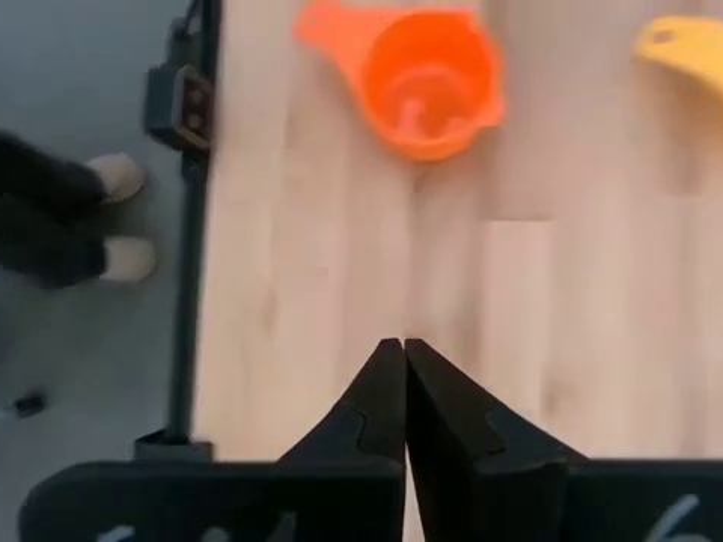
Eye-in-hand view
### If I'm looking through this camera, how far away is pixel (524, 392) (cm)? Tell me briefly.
Roughly 31.7cm.

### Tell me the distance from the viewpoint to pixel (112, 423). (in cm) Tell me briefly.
Close to 123.2cm.

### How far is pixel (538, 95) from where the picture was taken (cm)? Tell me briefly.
Roughly 33.3cm.

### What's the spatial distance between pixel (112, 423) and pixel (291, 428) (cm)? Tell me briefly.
About 110.6cm.

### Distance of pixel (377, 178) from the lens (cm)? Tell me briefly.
Approximately 34.5cm.

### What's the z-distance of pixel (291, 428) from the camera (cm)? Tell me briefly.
I'd say 33.7cm.

